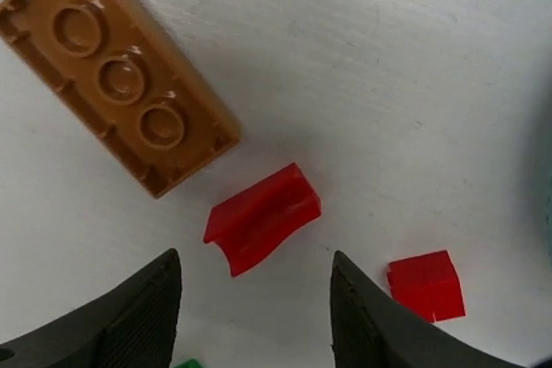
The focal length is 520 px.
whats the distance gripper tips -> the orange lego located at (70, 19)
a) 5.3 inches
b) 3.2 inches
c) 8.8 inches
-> b
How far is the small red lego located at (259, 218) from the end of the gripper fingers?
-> 0.6 inches
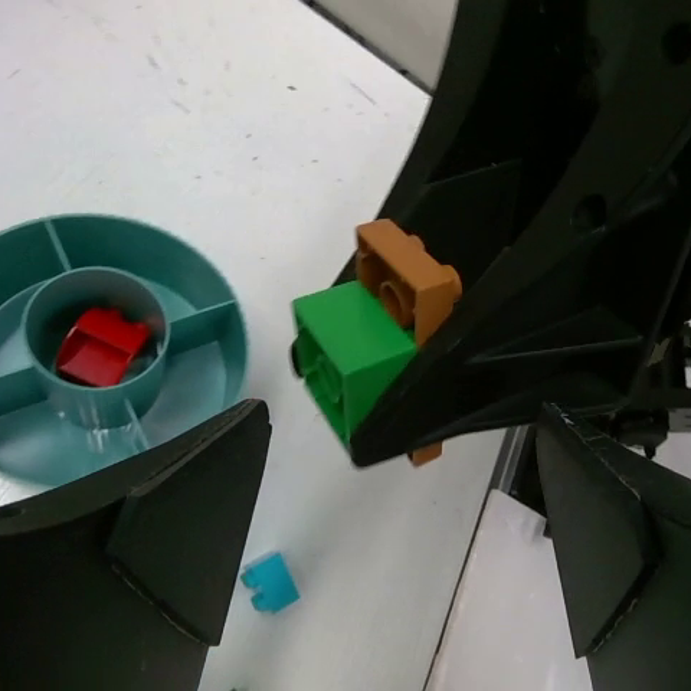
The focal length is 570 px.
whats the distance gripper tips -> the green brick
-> 1.1 inches
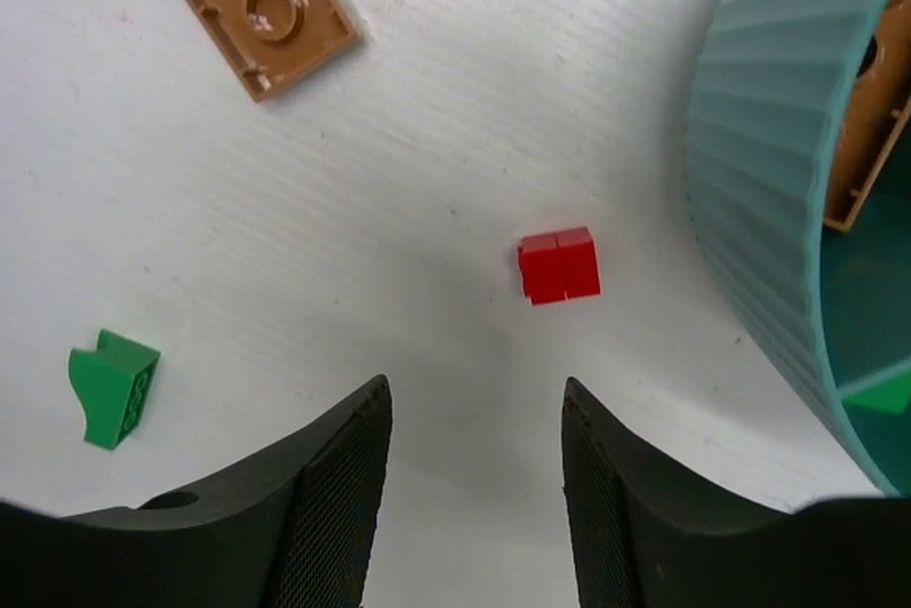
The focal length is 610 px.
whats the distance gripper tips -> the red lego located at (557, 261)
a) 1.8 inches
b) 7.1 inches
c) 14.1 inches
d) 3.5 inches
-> a
